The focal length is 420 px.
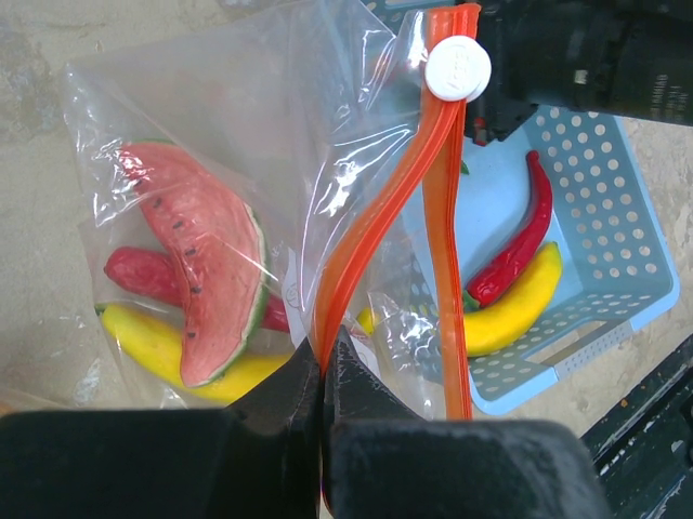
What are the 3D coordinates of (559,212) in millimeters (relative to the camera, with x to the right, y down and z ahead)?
(194, -47, 391)

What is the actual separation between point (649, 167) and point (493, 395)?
355mm

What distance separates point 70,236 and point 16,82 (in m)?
0.10

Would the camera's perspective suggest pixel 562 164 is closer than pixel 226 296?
No

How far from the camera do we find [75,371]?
25.6 centimetres

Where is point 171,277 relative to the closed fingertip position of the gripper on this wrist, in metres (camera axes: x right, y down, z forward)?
(-0.097, -0.017, 0.097)

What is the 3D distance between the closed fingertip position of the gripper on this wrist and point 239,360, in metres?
0.13

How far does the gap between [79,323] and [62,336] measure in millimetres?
12

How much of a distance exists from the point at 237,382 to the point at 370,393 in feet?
0.60

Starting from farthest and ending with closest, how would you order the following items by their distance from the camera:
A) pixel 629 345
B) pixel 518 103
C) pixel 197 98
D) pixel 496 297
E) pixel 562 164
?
pixel 629 345, pixel 562 164, pixel 496 297, pixel 197 98, pixel 518 103

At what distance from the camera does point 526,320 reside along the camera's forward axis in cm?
32.6

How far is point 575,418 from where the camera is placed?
1.248 feet

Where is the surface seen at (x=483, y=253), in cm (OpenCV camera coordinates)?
(11.3, -0.8, 36.3)

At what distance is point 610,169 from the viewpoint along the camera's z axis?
33.8 cm

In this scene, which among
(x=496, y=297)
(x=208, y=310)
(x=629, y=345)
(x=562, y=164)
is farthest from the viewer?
(x=629, y=345)

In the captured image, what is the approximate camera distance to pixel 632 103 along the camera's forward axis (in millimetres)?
205

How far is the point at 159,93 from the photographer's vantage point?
0.29 m

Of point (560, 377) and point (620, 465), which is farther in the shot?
point (620, 465)

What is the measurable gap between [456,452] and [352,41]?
1.149ft

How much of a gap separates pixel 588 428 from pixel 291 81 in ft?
1.31

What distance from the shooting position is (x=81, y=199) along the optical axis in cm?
26.8

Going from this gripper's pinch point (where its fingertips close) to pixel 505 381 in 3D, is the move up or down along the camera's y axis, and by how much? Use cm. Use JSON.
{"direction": "down", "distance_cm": 5.3}

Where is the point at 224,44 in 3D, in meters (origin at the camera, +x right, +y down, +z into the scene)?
(-0.095, -0.163, 0.311)

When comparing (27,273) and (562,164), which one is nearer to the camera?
(27,273)

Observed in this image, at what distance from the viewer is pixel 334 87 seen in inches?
12.95

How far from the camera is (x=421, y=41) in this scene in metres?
0.11

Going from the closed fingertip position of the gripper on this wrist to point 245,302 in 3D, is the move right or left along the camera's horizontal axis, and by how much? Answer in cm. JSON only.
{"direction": "left", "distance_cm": 5.2}
